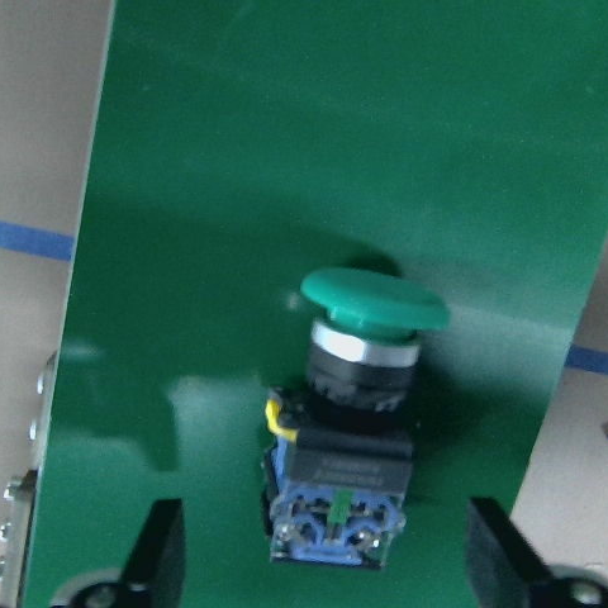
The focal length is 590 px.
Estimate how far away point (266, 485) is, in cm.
17.3
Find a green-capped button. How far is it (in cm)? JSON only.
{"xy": [371, 304], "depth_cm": 15.2}
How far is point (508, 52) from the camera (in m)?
0.16
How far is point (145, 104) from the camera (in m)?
0.15
